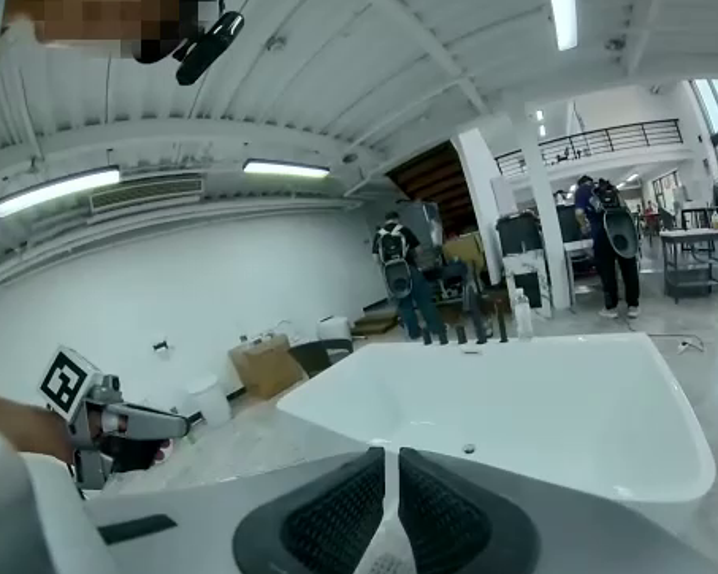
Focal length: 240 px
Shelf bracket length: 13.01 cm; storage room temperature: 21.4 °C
Operator: So how far is the surface at (x=211, y=145) from the bathtub @ (x=512, y=400)? Measure in m. Return JSON.
Robot: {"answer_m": 3.33}
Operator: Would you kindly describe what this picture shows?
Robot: A gripper's dark jaws point towards a tub in a large, bright indoor space, where two people wearing backpacks stand in the background and another gripper device with a square black-and-white marker is held at the left.
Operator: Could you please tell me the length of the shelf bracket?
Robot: The shelf bracket is 13.01 cm long.
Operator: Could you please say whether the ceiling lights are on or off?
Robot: They are on.
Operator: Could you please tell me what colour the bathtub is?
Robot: The bathtub is white.
